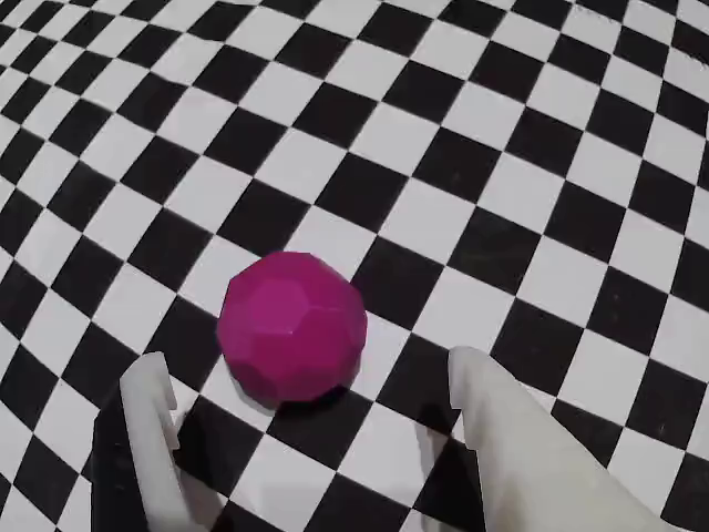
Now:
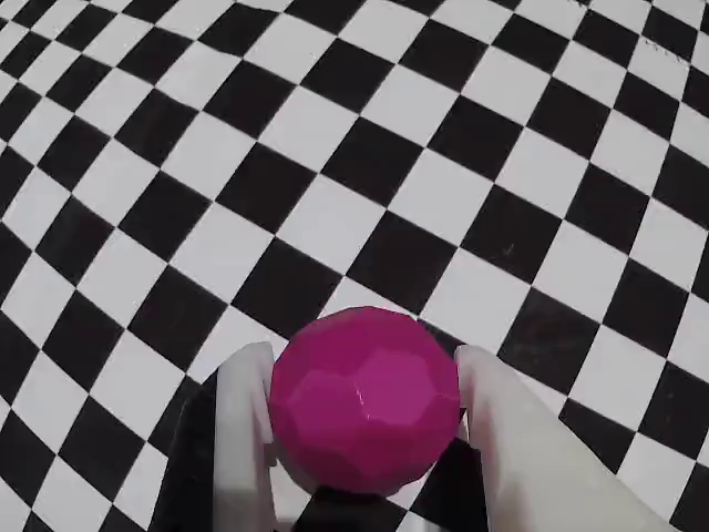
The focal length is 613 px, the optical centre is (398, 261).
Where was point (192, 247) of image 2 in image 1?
[183, 191]
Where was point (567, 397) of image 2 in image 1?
[515, 297]
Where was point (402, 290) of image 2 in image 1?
[362, 214]
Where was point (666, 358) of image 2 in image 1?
[608, 263]
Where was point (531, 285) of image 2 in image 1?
[475, 205]
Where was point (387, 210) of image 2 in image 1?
[348, 151]
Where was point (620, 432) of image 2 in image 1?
[570, 329]
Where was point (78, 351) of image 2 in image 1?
[82, 285]
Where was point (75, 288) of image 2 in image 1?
[82, 233]
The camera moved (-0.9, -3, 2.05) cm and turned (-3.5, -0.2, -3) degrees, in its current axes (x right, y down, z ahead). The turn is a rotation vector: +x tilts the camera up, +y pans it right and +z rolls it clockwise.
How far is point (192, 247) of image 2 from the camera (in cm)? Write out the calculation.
In image 1: (183, 191)
Lens distortion: too large to triangulate
Estimated depth: about 14.5 cm
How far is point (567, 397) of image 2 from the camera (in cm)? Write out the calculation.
In image 1: (515, 297)
Lens distortion: too large to triangulate
Estimated depth: about 13.4 cm
